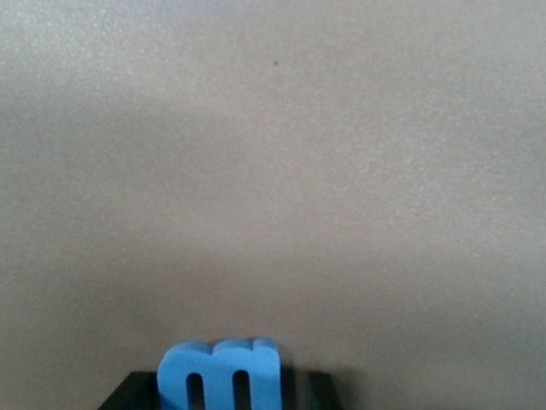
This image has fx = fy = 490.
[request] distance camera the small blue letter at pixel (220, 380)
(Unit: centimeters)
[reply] Roughly 13.8 cm.
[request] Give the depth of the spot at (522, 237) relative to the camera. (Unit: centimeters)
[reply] Roughly 14.6 cm.
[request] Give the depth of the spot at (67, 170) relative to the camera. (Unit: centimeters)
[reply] Roughly 13.9 cm.
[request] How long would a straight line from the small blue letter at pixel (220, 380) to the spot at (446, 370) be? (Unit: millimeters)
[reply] Roughly 69 mm.
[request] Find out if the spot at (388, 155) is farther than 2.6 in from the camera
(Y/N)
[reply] Y.
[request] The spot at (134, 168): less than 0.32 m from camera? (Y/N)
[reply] Y.
